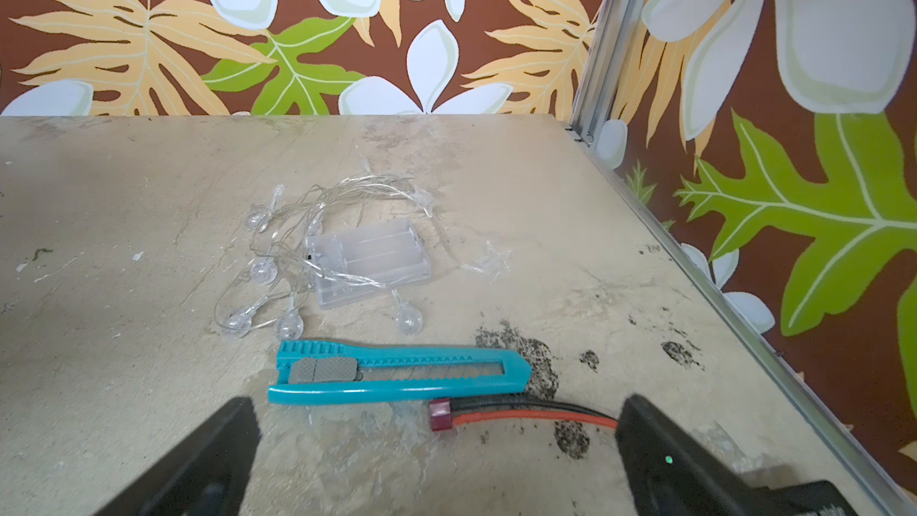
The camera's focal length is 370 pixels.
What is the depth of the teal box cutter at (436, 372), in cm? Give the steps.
Real size ~ 13.9 cm
Opposite edges: (278, 372), (531, 372)
Apparent size = 531 - 278 = 253 px
Distance = focal length * real size / apparent size = 370 * 13.9 / 253 = 20.3 cm
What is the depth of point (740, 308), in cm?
33.0
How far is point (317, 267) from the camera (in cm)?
27.0
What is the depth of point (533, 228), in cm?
32.2
